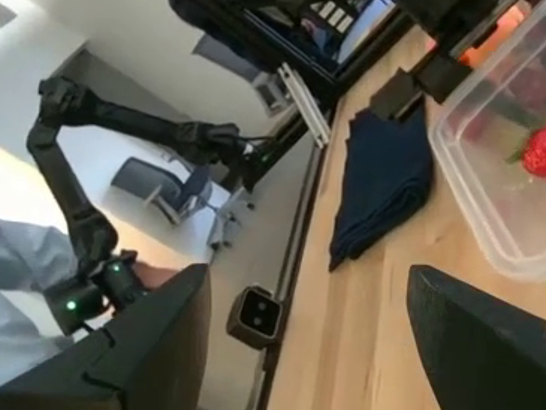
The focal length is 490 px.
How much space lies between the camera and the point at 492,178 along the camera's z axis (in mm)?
285

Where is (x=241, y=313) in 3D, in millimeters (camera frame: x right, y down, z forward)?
(-32, 109, 494)

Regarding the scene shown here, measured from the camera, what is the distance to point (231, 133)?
3.197 feet

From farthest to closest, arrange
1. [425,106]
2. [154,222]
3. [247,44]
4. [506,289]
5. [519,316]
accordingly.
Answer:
1. [154,222]
2. [247,44]
3. [425,106]
4. [506,289]
5. [519,316]

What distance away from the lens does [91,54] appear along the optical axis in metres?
4.511

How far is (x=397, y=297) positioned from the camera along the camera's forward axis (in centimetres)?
37.5

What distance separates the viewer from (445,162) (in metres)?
0.288

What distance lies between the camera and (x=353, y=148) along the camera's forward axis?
588mm

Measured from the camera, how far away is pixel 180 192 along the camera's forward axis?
487.0 centimetres

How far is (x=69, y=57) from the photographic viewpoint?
4574 mm

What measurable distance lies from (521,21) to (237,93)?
3.814 m

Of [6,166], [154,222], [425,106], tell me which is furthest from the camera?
[154,222]

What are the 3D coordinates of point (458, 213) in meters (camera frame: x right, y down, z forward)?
(0.141, 0.006, 0.369)

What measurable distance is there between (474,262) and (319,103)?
0.540 metres

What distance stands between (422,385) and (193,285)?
254mm

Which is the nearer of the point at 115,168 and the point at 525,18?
the point at 525,18

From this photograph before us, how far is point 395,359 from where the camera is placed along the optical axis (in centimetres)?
33.7

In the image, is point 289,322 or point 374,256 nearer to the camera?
point 374,256

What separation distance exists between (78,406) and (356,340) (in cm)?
36.4

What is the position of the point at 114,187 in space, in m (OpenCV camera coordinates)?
(-1.475, -0.161, 4.562)

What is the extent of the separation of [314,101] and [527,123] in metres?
0.521

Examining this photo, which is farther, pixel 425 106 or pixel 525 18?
pixel 425 106

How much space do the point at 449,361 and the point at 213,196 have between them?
194.59 inches
